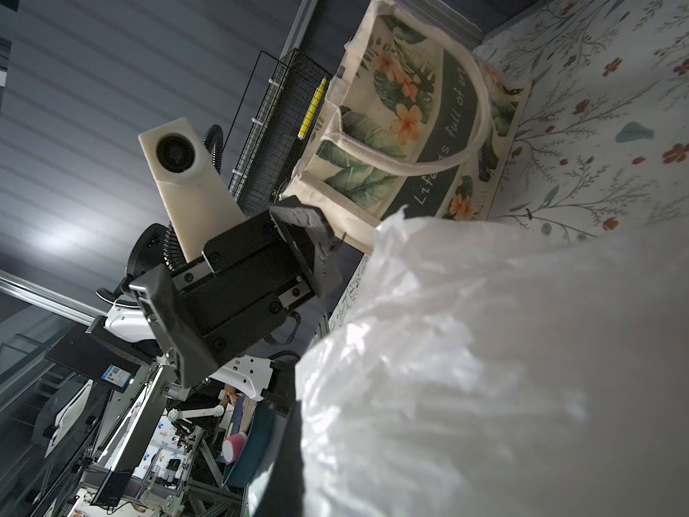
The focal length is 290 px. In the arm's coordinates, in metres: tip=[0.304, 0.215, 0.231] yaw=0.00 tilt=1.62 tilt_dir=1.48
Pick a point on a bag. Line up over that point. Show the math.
Bag: pixel (415, 126)
Spot straight below the gripper: (307, 417)
Error right in the picture ≈ 0.137 m
Error up in the picture ≈ 0.281 m
Picture right, in the arm's axes = (cos(yaw), sin(yaw)) = (cos(0.00), sin(0.00)) = (1.000, 0.000)
Picture up, in the arm's axes = (-sin(yaw), cos(yaw)) = (0.000, 1.000)
Move = error right · picture right + error up · picture up = 0.137 · (1.000, 0.000) + 0.281 · (0.000, 1.000) = (0.137, 0.281) m
Target = tip + move = (0.304, 0.215) + (0.137, 0.281) = (0.441, 0.496) m
Length of the move = √(0.137² + 0.281²) = 0.313 m
Lined up already (within 0.02 m)? 0.313 ≥ 0.02, so no
